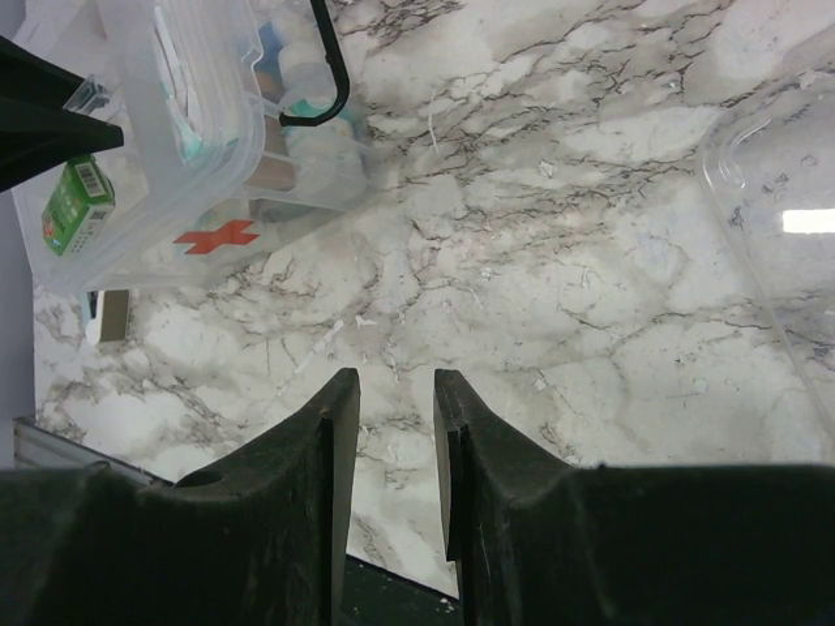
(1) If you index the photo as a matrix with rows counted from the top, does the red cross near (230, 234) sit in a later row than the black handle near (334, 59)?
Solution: Yes.
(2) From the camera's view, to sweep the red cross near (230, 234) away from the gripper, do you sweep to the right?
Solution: No.
